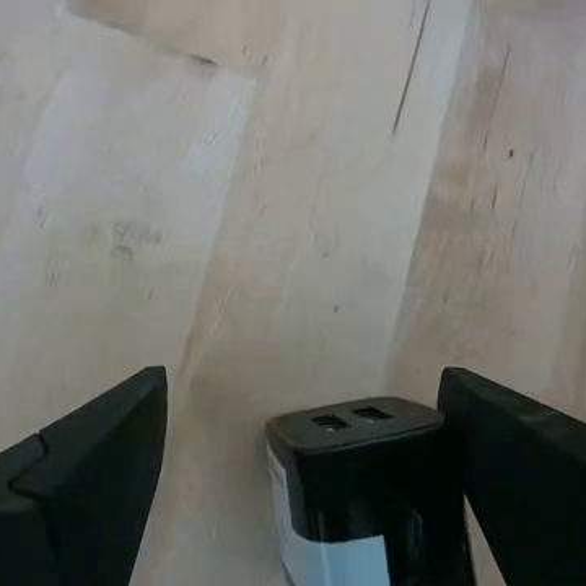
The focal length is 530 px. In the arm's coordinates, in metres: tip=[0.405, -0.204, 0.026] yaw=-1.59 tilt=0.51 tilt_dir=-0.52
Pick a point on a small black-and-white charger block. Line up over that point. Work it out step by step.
Small black-and-white charger block: at (354, 477)
Spot straight below the gripper: (306, 390)
Error right in the picture ≈ 0.000 m
Error up in the picture ≈ -0.012 m
Picture right, in the arm's axes = (cos(yaw), sin(yaw)) = (cos(-1.59), sin(-1.59)) = (-0.019, -1.000)
Picture up, in the arm's axes = (-sin(yaw), cos(yaw)) = (1.000, -0.019)
Move = error right × picture right + error up × picture up = 0.000 × (-0.019, -1.000) + (-0.012) × (1.000, -0.019) = (-0.012, 0.000) m
Goal = tip + move = (0.405, -0.204) + (-0.012, 0.000) = (0.393, -0.204) m
Distance to move = √((-0.012)² + 0.000²) = 0.012 m
Lined up before the move (within 0.02 m)? 0.012 < 0.02, so yes
